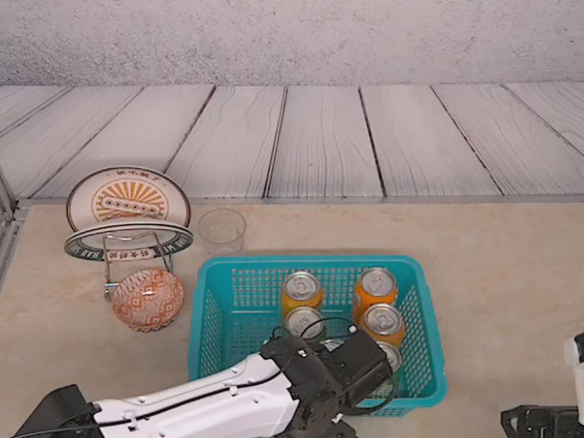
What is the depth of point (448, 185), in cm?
125.3
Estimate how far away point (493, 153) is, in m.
1.19
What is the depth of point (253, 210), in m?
1.23
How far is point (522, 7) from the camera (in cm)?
97.3
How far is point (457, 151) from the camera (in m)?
1.18
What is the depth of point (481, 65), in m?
1.05
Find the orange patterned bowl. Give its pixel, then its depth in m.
(148, 300), 1.075 m
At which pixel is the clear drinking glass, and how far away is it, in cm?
(222, 229), 113.5 cm
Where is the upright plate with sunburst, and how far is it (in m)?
(115, 193), 1.031 m
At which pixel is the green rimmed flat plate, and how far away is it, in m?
(117, 241), 1.009 m
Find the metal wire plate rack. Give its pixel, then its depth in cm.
(104, 247), 102.1 cm
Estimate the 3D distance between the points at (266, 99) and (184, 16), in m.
0.19
